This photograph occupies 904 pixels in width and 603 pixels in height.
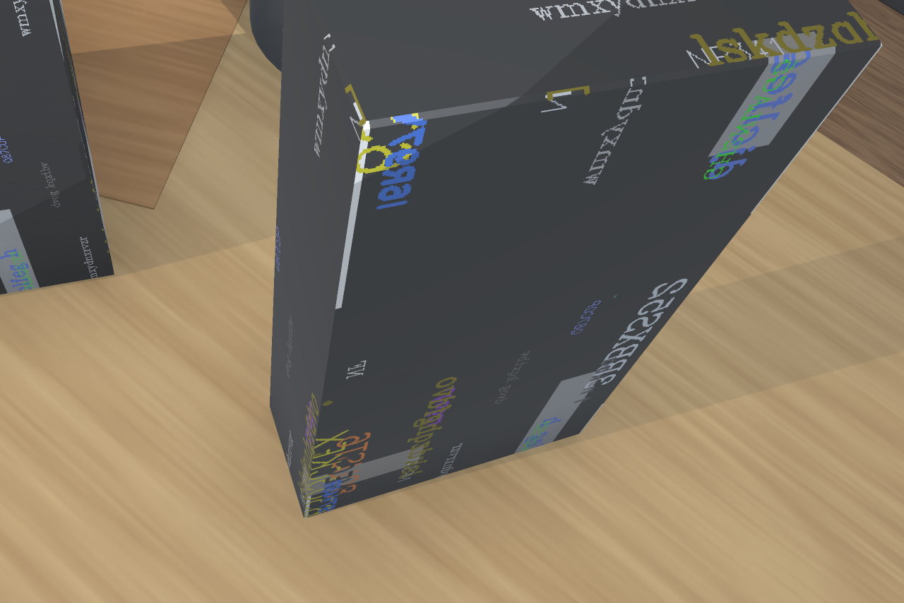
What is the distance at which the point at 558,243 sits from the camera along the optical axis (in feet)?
0.57

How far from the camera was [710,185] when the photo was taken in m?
0.18

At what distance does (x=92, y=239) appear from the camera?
27.7 cm

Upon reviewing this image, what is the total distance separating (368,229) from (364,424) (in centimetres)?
8.5

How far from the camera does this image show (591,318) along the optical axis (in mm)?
214

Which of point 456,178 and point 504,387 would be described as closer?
point 456,178

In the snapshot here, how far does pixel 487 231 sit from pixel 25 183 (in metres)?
0.15

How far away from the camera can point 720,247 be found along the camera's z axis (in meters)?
0.21

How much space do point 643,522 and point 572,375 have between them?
72 millimetres

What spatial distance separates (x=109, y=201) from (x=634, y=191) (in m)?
0.21

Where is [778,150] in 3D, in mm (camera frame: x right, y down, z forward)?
(63, -29, 175)

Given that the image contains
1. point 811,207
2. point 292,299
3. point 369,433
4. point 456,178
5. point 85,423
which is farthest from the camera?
point 811,207

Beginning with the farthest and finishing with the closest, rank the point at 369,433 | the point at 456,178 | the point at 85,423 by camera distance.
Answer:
the point at 85,423, the point at 369,433, the point at 456,178

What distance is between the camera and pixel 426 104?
0.13m

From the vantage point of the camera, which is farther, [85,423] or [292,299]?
[85,423]

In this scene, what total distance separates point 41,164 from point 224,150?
0.315ft

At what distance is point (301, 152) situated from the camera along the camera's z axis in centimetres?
16.2

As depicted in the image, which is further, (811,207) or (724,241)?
(811,207)

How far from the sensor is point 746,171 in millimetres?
178

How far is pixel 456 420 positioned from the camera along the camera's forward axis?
24.2 cm

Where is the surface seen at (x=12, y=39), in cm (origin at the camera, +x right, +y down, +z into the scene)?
(-10.1, -6.0, 20.7)

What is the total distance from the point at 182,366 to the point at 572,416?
0.12 m

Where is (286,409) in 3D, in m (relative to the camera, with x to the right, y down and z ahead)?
(-0.046, 0.030, 0.251)
